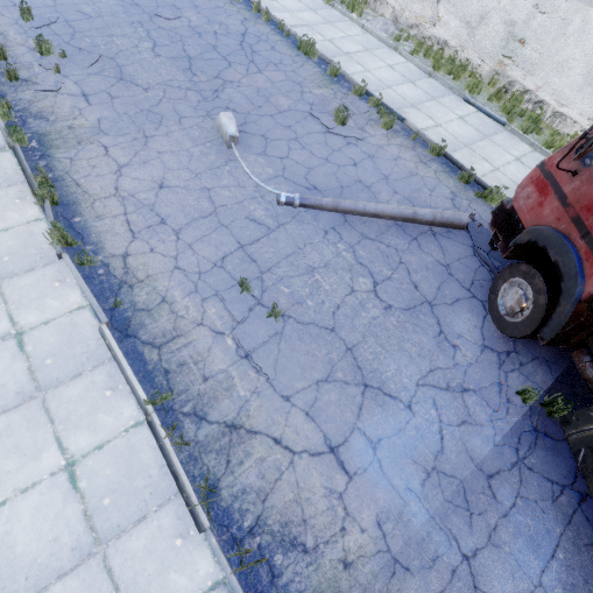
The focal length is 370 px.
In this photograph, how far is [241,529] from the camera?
450 cm

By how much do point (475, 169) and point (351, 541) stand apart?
8.86 metres

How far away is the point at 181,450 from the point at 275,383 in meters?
1.55

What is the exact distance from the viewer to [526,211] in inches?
249

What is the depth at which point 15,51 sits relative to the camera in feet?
27.2

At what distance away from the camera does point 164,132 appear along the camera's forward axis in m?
7.92

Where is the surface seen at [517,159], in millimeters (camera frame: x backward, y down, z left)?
(-10435, -3760, -5944)

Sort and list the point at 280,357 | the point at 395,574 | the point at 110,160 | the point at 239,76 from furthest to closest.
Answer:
the point at 239,76 → the point at 110,160 → the point at 280,357 → the point at 395,574

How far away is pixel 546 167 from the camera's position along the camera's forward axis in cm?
599

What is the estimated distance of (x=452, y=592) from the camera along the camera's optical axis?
186 inches

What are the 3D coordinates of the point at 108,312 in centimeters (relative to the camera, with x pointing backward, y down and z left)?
(-547, 24, 287)

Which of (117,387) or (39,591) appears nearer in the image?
(39,591)

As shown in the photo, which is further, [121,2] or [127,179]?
[121,2]

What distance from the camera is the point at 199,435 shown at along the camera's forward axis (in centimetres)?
492

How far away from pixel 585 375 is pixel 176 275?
6.27m

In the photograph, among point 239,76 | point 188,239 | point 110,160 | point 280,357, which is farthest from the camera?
point 239,76

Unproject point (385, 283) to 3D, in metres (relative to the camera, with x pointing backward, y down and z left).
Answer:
(-7.02, -0.26, -1.60)

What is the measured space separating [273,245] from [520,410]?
15.9ft

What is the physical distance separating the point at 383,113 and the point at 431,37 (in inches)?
238

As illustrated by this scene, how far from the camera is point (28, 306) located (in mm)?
5224

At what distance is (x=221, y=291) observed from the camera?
608cm

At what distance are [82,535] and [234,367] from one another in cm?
259

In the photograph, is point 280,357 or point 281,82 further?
point 281,82
